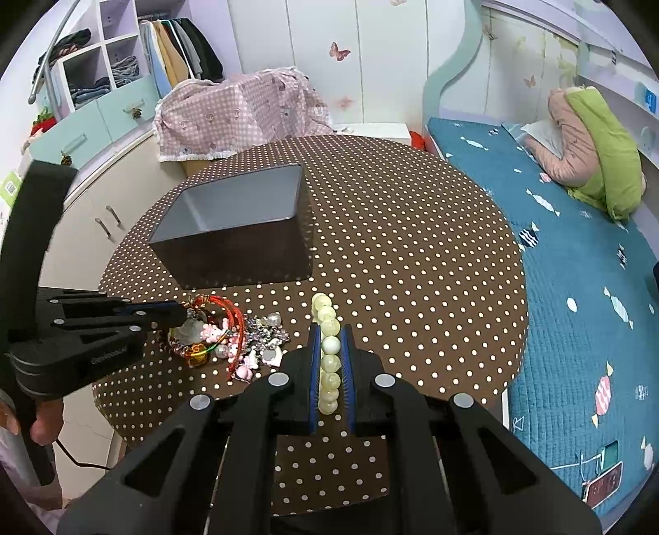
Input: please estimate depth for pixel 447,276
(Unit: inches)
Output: Somewhere near 8.2 inches.
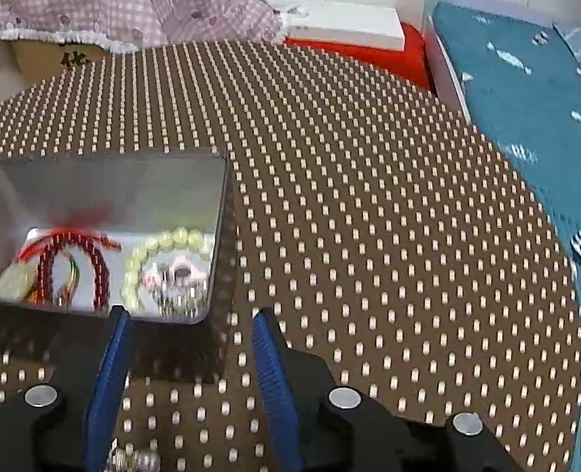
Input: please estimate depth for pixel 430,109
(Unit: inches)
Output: Somewhere near 13.9 inches.
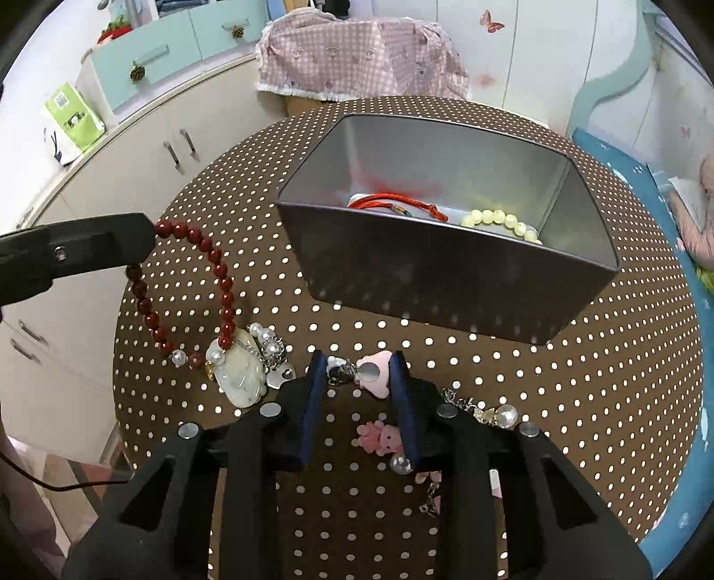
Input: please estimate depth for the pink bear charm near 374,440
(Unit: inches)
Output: Somewhere near 4.1 inches.
